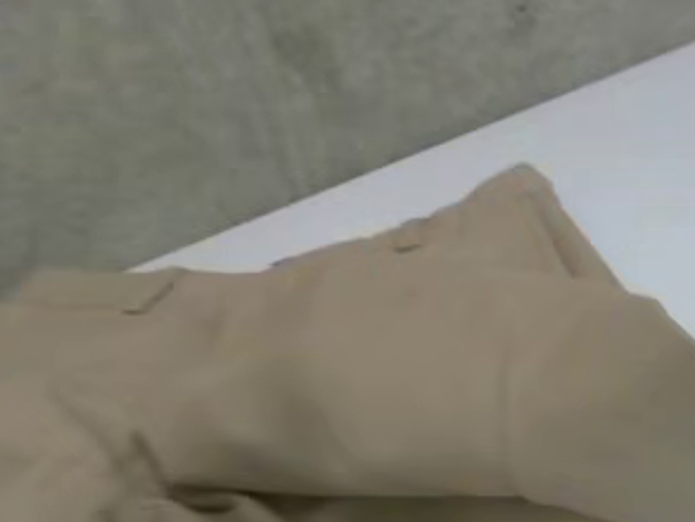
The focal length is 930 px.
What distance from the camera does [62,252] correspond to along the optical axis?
2.133ft

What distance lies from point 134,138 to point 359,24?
0.607 feet

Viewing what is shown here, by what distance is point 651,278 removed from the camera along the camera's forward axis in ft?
1.545

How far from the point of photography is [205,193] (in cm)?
67.6

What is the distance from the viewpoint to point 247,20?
0.651 metres

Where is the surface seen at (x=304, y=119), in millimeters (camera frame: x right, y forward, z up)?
(-32, 687, 105)

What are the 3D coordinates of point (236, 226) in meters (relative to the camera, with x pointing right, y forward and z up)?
(-0.083, 0.688, 0.026)

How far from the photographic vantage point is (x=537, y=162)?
649 millimetres

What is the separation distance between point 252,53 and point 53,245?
0.641 feet

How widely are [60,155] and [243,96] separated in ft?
0.441

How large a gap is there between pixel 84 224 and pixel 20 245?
0.046 meters

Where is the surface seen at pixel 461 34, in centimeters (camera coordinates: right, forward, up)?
(8.7, 71.3, 17.5)

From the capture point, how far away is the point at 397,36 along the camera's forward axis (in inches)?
27.37

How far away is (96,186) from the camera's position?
2.118ft

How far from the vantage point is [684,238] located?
1.625 ft

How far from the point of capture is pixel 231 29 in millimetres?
649
